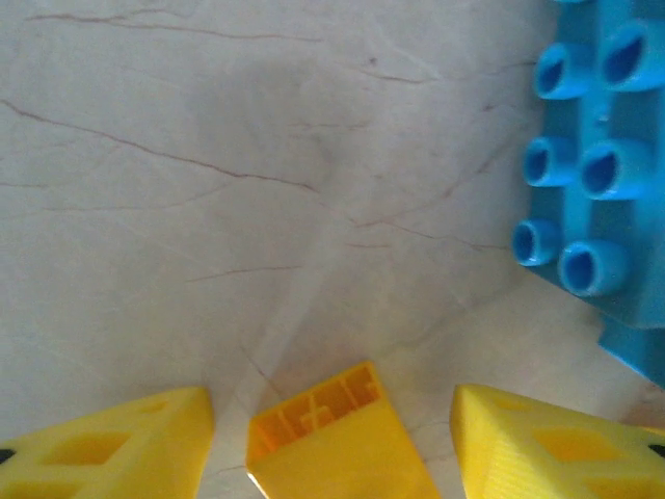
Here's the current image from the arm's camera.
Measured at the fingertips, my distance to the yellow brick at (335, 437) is 1.2 centimeters.
